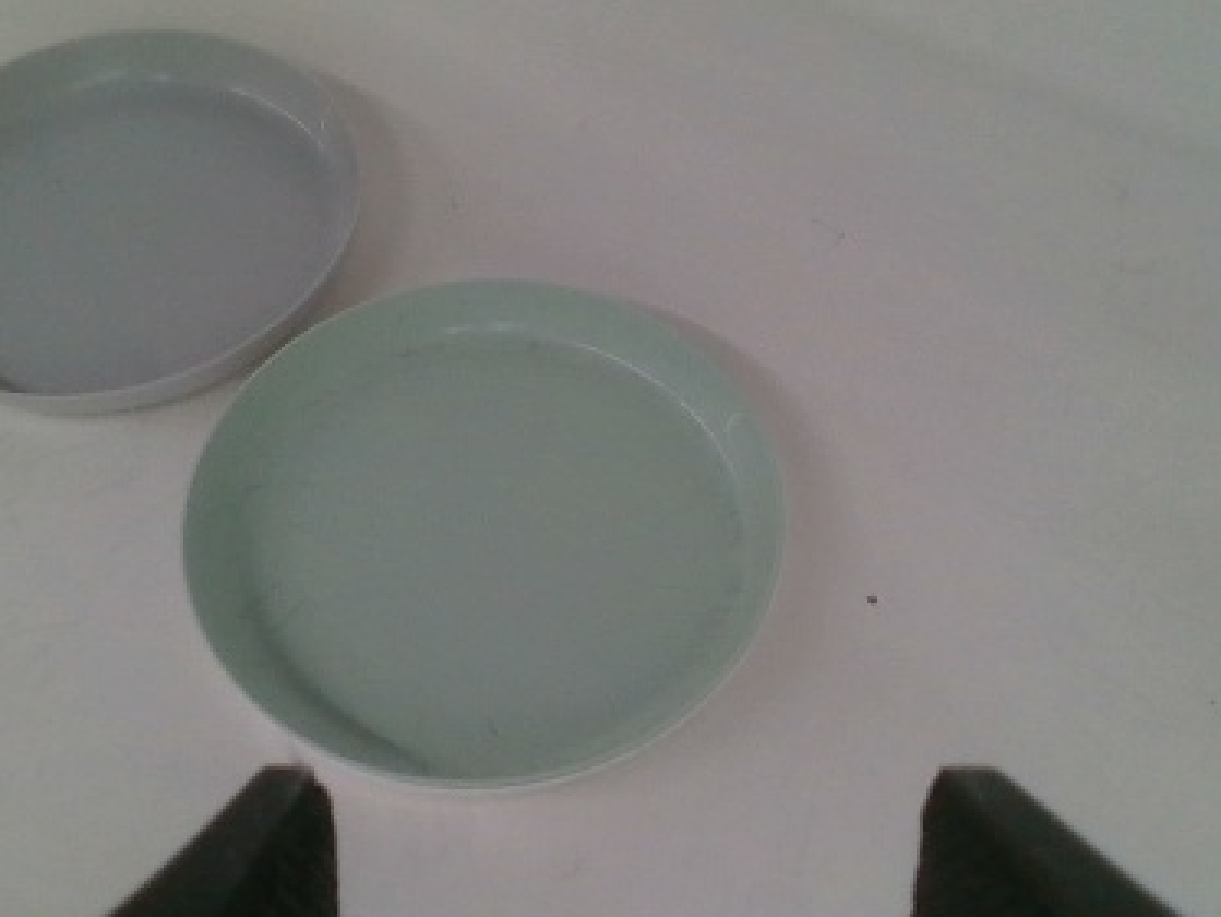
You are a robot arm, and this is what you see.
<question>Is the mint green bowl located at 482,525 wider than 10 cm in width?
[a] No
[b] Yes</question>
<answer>[b]</answer>
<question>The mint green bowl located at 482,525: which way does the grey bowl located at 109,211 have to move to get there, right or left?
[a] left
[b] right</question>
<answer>[b]</answer>
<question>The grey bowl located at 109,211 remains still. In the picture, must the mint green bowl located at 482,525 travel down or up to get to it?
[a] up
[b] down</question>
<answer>[a]</answer>
